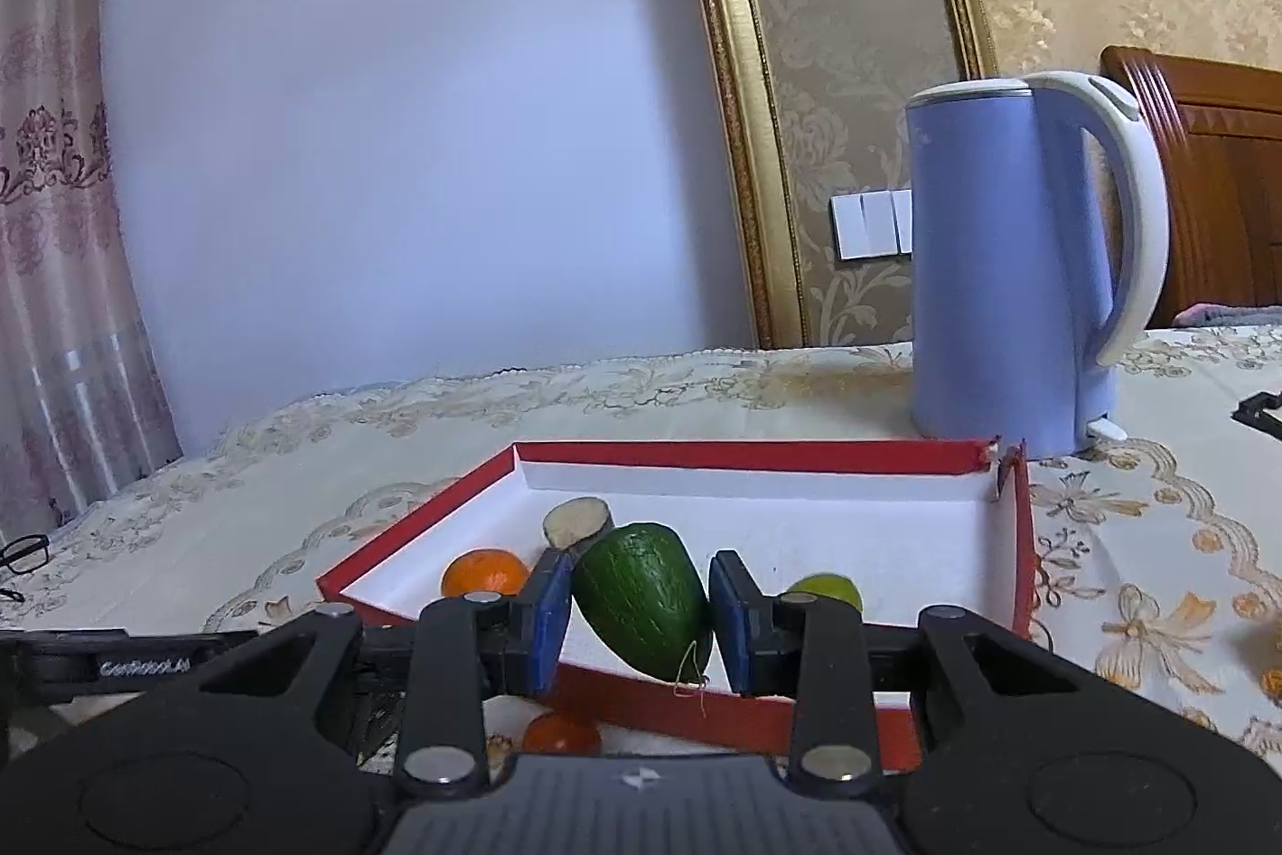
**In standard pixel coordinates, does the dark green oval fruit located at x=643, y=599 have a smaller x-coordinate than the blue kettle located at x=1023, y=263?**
yes

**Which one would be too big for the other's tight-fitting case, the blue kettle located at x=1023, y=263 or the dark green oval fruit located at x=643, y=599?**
the blue kettle

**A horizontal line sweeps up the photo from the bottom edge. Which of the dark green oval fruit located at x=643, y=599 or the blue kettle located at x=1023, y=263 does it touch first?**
the dark green oval fruit

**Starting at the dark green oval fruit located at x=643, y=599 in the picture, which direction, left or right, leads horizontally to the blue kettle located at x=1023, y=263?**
right

